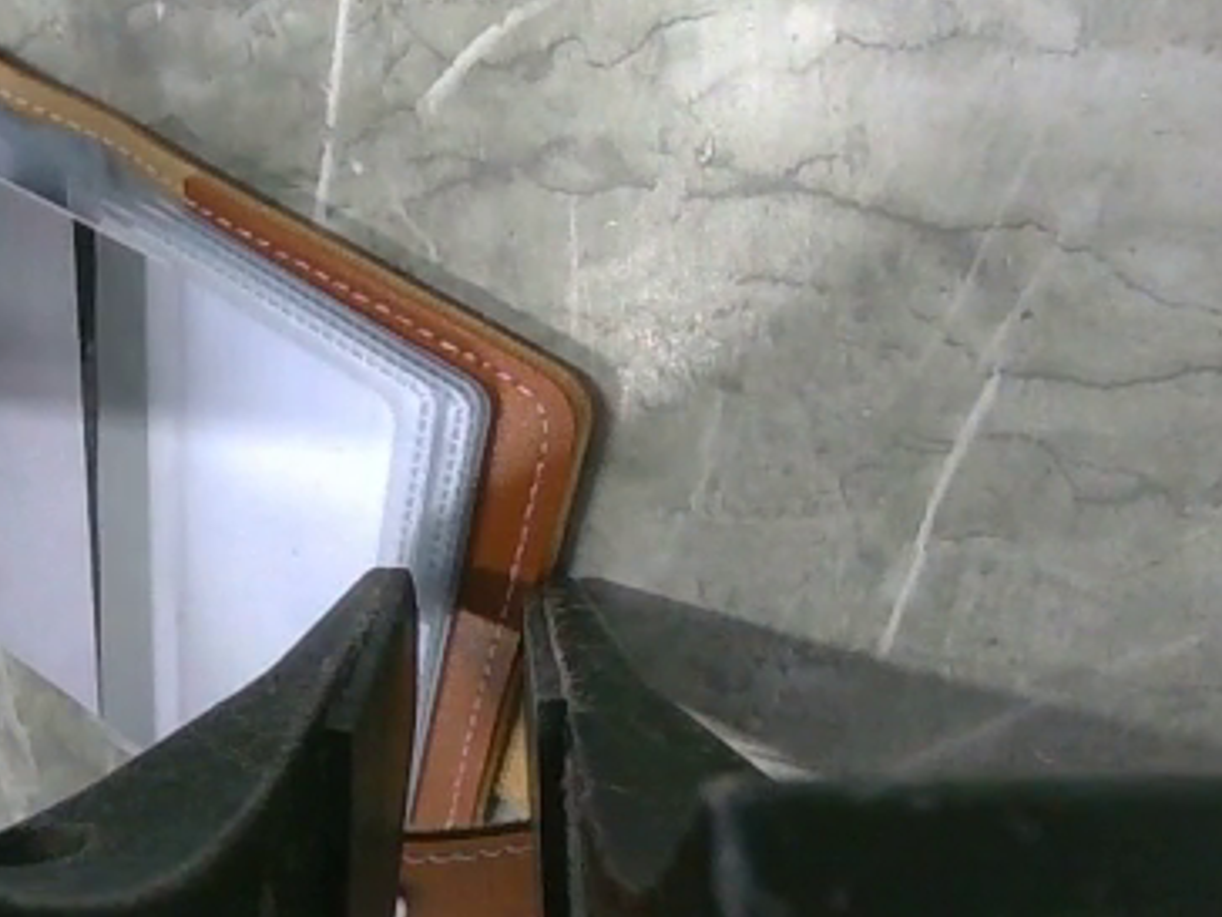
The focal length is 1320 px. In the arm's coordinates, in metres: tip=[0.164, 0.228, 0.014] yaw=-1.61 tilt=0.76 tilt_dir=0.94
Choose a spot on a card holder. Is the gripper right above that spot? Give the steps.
Card holder: at (491, 421)
Spot straight below the gripper: (494, 586)
Offset right in the picture ~ 0.000 m
Offset up in the picture ~ 0.021 m
Picture right, in the arm's axes = (cos(yaw), sin(yaw)) = (cos(-1.61), sin(-1.61)) = (-0.039, -0.999)
Picture up, in the arm's axes = (-sin(yaw), cos(yaw)) = (0.999, -0.039)
Move = offset right * picture right + offset up * picture up = 0.000 * (-0.039, -0.999) + 0.021 * (0.999, -0.039) = (0.021, -0.001) m
Goal = tip + move = (0.164, 0.228) + (0.021, -0.001) = (0.185, 0.227) m
Distance to move = sqrt(0.021**2 + (-0.001)**2) = 0.021 m
Lined up (within 0.02 m)? 0.021 >= 0.02, so no
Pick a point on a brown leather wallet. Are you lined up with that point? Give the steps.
Brown leather wallet: at (471, 868)
Spot straight below the gripper: (494, 586)
Offset right in the picture ~ -0.001 m
Offset up in the picture ~ -0.042 m
Picture right, in the arm's axes = (cos(yaw), sin(yaw)) = (cos(-1.61), sin(-1.61)) = (-0.039, -0.999)
Picture up, in the arm's axes = (-sin(yaw), cos(yaw)) = (0.999, -0.039)
Move = offset right * picture right + offset up * picture up = -0.001 * (-0.039, -0.999) + (-0.042) * (0.999, -0.039) = (-0.042, 0.003) m
Goal = tip + move = (0.164, 0.228) + (-0.042, 0.003) = (0.122, 0.231) m
Distance to move = sqrt((-0.042)**2 + 0.003**2) = 0.042 m
Lined up (within 0.02 m)? 0.042 >= 0.02, so no
